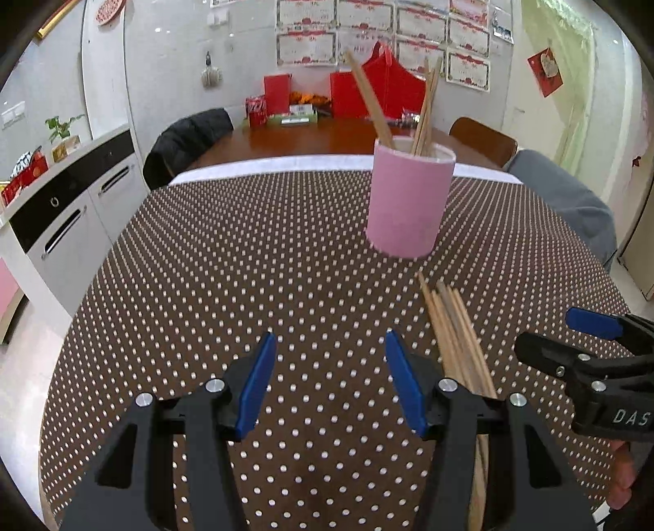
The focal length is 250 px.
- Does the surface at (262, 231) lie farther from the camera than the surface at (256, 188)? (Y/N)
- N
- Compare the surface at (440, 409) with the surface at (347, 302): which one is closer to the camera?
- It's the surface at (440, 409).
- How far off is the surface at (464, 296) from whoever took this picture? Report lengths in cm.
- Looks like 21.4 cm.
- Less than 33 cm between the lens and the surface at (411, 129)? (Y/N)
- N
